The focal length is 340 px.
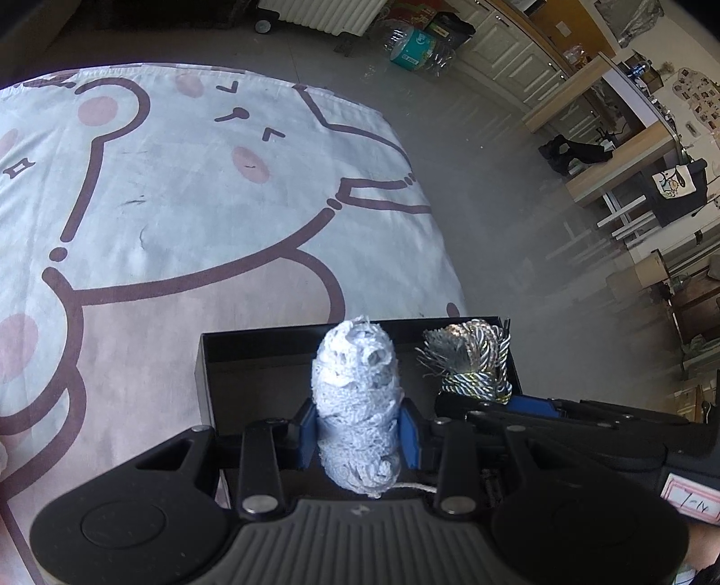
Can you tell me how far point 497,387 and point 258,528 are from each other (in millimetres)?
175

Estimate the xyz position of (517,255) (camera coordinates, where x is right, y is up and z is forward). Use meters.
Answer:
(0.414, 0.191, 0.791)

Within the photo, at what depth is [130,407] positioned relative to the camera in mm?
154

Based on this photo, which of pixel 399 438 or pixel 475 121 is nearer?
pixel 399 438

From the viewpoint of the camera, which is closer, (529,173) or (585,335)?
(585,335)

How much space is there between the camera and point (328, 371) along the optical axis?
0.130m

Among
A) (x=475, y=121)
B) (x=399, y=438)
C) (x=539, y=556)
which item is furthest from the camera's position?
(x=475, y=121)

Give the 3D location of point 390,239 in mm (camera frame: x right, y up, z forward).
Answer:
(29, 82, 301)

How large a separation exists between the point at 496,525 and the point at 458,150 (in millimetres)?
1025

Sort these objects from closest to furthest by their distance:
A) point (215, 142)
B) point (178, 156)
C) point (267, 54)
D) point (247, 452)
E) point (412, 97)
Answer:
point (247, 452) → point (178, 156) → point (215, 142) → point (267, 54) → point (412, 97)

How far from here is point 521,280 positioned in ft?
2.475

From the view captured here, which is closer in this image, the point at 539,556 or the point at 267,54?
the point at 539,556

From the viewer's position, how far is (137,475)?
6.1 cm

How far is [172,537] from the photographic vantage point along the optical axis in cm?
4.5

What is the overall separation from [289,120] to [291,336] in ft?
0.877

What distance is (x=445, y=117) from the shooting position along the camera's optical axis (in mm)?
934

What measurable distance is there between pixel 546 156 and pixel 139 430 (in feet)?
6.400

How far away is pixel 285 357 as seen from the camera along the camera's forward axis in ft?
0.613

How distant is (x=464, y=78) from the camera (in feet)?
4.279

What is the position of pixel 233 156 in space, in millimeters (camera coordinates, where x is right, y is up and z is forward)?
(-107, 148, 248)

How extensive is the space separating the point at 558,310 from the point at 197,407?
36.13 inches

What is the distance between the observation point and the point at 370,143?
1.137 ft

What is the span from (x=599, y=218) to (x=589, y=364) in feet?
4.275
